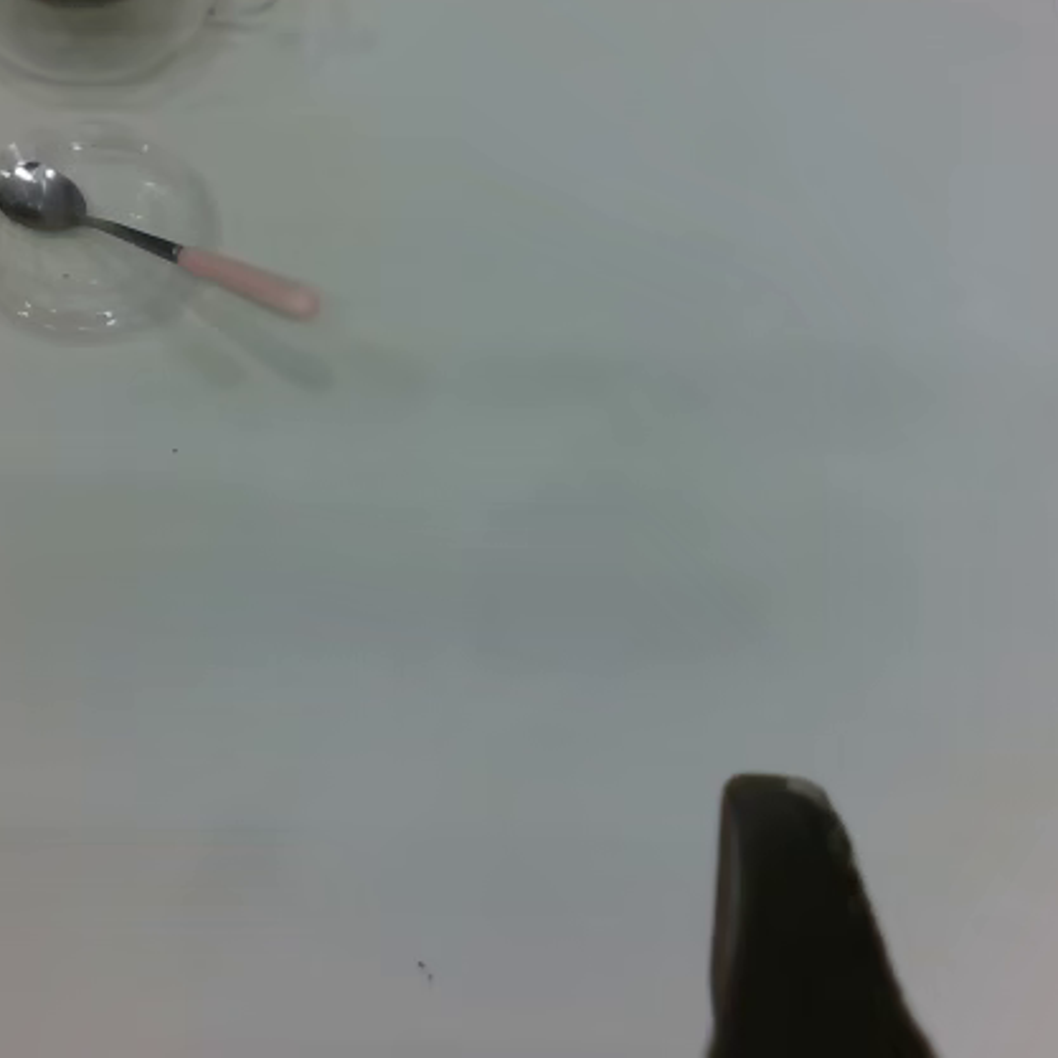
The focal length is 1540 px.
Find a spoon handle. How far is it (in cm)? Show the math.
Position in the image: (290, 298)
Edge pixels: (90, 218), (319, 310)
Size in the image = √((319 - 90)² + (310 - 218)²) = 247 px
Actual size ≈ 9.3 cm
Depth = focal length · actual size / size in the image = 1540 · 9.3 / 247 = 58.0 cm
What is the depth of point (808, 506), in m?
0.521
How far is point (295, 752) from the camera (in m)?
0.473
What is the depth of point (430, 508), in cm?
51.4
